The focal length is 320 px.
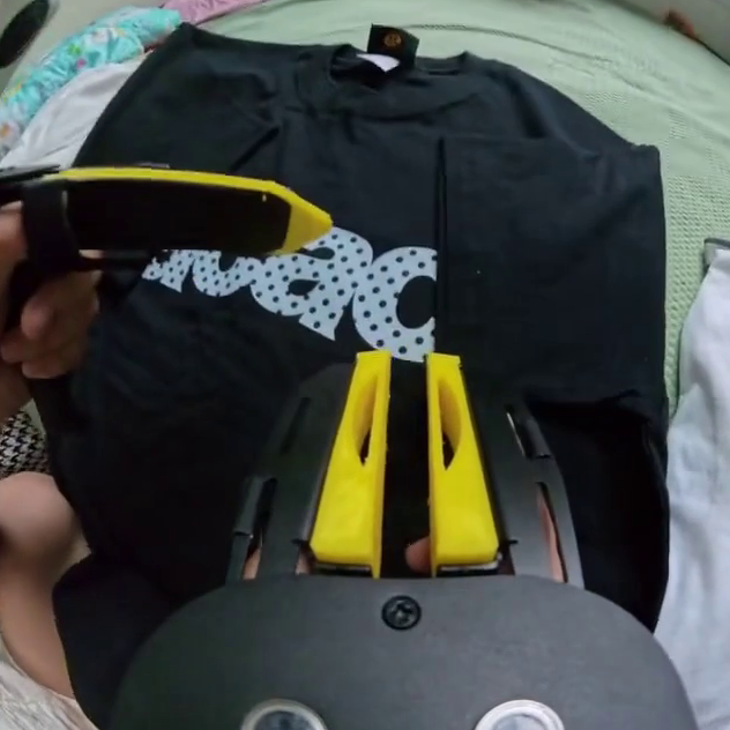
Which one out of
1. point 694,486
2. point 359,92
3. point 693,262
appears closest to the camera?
point 694,486

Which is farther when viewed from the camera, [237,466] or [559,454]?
[237,466]

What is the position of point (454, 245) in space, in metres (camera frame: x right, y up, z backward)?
(0.061, 0.084, -0.212)

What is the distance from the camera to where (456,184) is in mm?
226

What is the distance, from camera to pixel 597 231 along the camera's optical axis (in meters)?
0.182

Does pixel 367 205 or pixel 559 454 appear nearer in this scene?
pixel 559 454

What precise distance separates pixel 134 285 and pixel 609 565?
1.405 feet

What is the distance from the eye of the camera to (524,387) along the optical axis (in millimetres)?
172

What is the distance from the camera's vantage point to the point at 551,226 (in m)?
0.196

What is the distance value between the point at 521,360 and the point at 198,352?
23.2cm

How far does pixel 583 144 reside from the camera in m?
0.209

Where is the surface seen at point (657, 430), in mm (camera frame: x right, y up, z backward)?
(155, -35, -124)

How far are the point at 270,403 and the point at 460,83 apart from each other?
0.353m

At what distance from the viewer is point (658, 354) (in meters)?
0.142

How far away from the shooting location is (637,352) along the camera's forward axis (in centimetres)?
14.7

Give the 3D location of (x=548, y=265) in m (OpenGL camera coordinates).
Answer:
(0.121, 0.069, -0.189)

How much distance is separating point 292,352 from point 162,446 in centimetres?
12.8

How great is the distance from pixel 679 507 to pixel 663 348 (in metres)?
0.097

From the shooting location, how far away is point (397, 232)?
0.739 ft

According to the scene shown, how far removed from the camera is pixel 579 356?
163 mm

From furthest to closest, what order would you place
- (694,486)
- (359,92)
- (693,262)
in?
(359,92) > (693,262) > (694,486)

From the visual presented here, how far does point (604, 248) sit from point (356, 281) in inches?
7.03

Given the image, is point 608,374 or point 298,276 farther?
point 298,276
